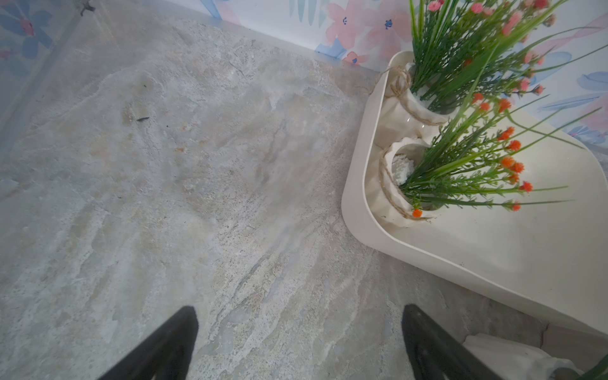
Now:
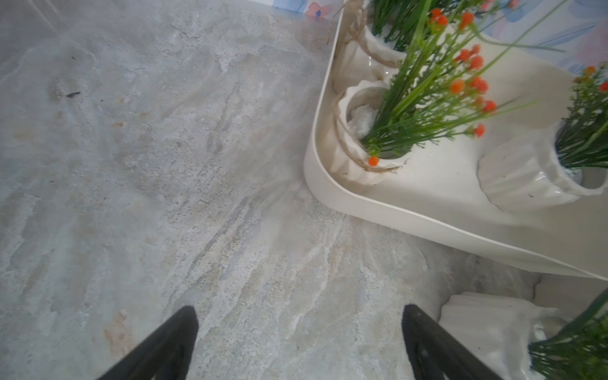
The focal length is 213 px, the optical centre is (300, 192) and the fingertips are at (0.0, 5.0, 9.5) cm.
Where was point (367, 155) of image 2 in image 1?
[410, 207]
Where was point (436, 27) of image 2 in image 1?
[480, 111]
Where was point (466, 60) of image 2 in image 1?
[505, 141]
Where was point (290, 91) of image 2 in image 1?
[329, 130]
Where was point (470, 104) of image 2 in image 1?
[506, 177]
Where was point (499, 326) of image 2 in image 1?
[516, 373]
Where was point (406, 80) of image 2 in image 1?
[446, 145]
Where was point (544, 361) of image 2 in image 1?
out of view
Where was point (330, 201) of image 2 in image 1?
[365, 238]
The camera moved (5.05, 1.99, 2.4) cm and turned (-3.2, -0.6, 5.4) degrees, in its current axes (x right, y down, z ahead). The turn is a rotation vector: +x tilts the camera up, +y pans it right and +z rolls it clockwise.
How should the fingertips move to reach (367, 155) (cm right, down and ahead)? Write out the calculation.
In image 1: (410, 207)
Lens distortion: small
Without the rotation = (410, 207) rotated by (3.2, 0.6, -5.4) degrees = (413, 185)
Disparity in x = 413 − 367 = 46 px
Pixels from centre = 413 − 300 = 113 px
Depth = (focal length × move right − pixels from centre × move ahead) / disparity = (213 × 5.05 − 113 × 2.4) / 46 = (1075.65 − 271.2) / 46 = 804.45 / 46 = 17.5 cm
Right of the camera ≈ 5.6 cm
Down from the camera ≈ -2.8 cm
From the fingertips = (right, down, depth) − fingertips = (5.6, -2.8, 17.5) − (0.0, 5.0, 9.5) = (5.6, -7.8, 8.0) cm
Between the fingers? no
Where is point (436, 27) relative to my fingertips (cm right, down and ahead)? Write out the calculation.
In image 1: (480, 111)
Lens distortion: small, but non-square pixels can throw off triangulation
Depth by eye ≈ 15.2 cm
Right of the camera ≈ 9.8 cm
Down from the camera ≈ -11.1 cm
From the fingertips = (right, down, depth) − fingertips = (9.8, -11.1, 15.2) − (0.0, 5.0, 9.5) = (9.8, -16.1, 5.7) cm
Between the fingers? no
